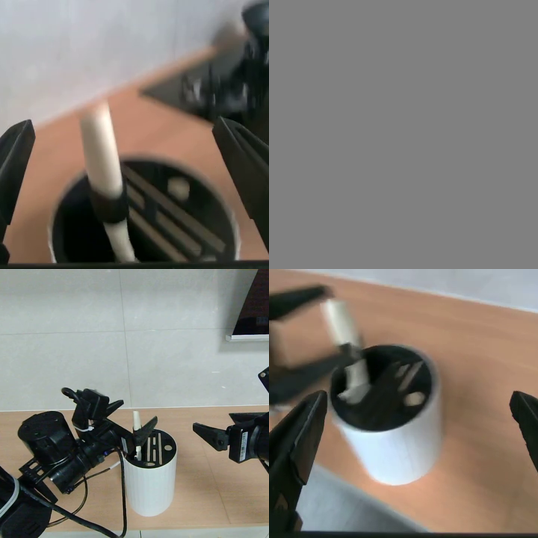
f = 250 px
**Question:** Going by depth from the camera, is the spot at pixel (x=131, y=39) the nearer one relative to the holder at (x=168, y=217)?
**Answer:** no

**Question:** need distance the holder at (x=168, y=217) to the spot at pixel (x=131, y=75)
No need to be exact. Tell me briefly.
**Answer:** Roughly 747 mm.

**Question:** Where along the depth axis is the spot at pixel (x=226, y=88), counting from the camera? No need to be exact. Tell me briefly.
**Answer:** Depth: 713 mm.

**Question:** Need the closer of the spot at pixel (x=51, y=131) and the spot at pixel (x=74, y=164) to the camera. Tell me briefly.
**Answer:** The spot at pixel (x=74, y=164) is nearer the lens.

**Question:** I want to know how far the spot at pixel (x=0, y=106) is from the camera. No need to be exact. Tell me briefly.
**Answer:** Approximately 573 mm.

**Question:** Distance from camera: which is greater, the spot at pixel (x=15, y=248) or the spot at pixel (x=131, y=75)? Tell me briefly.
**Answer:** The spot at pixel (x=131, y=75) sits farther back.

